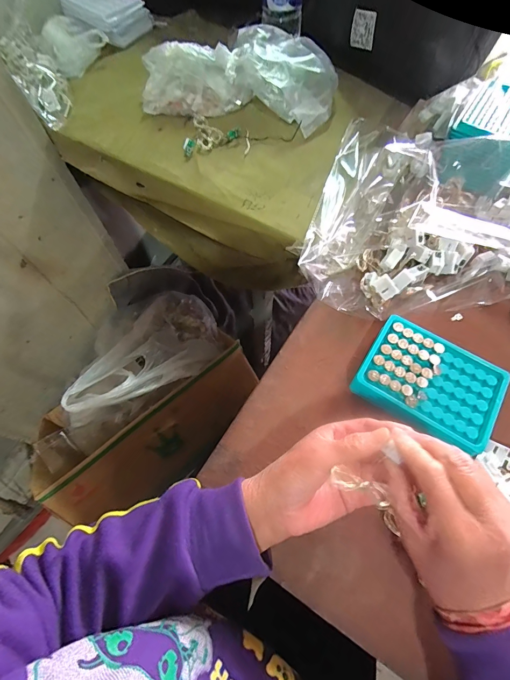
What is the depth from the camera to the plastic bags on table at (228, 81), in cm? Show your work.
Edge pixels: (142, 59), (336, 89)
True size across the line of sight ~ 29.3 cm
Apparent size = sqrt((336 - 142)**2 + (89 - 59)**2) = 196 px
Focal length ~ 330 px
Depth = focal length * true size / apparent size = 330 * 29.3 / 196 = 49.3 cm
